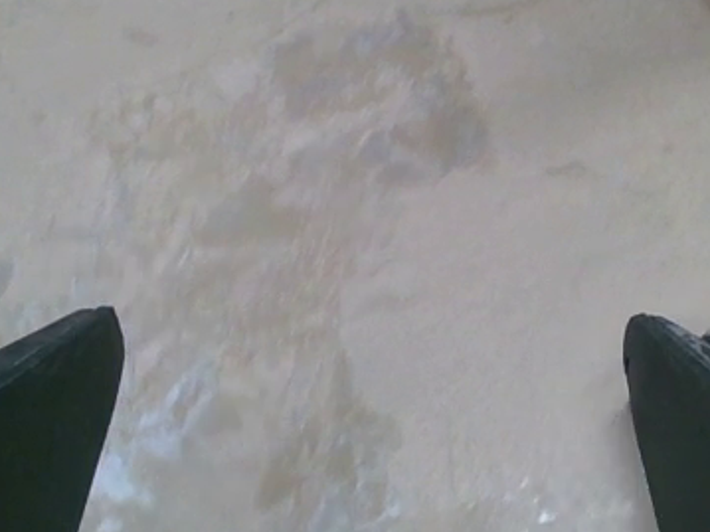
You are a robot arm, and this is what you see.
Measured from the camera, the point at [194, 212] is 30 centimetres away.
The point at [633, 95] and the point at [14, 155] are 23 centimetres apart.
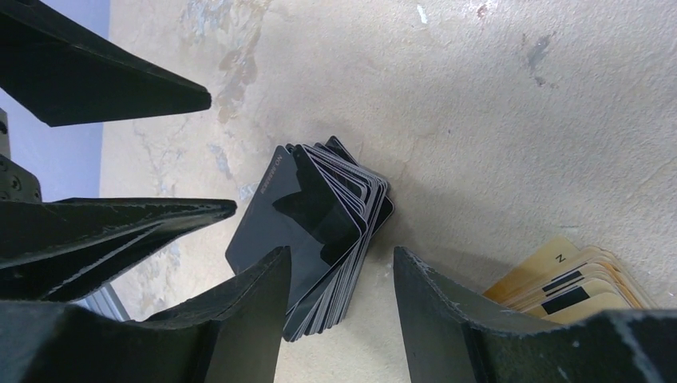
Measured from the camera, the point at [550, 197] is 12 centimetres away.
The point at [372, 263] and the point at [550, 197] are 9 centimetres apart.
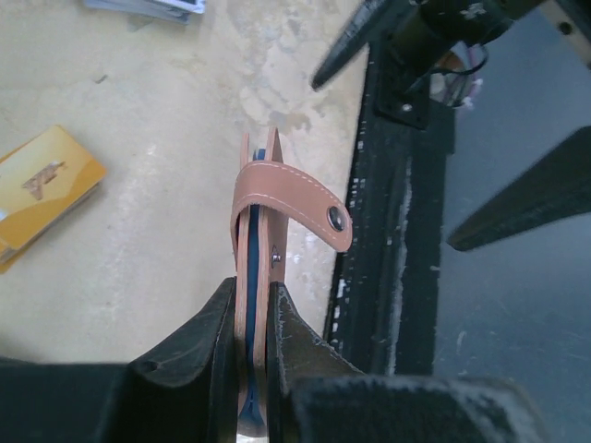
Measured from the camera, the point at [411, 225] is 43 centimetres away.
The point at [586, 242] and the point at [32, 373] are 64 centimetres apart.
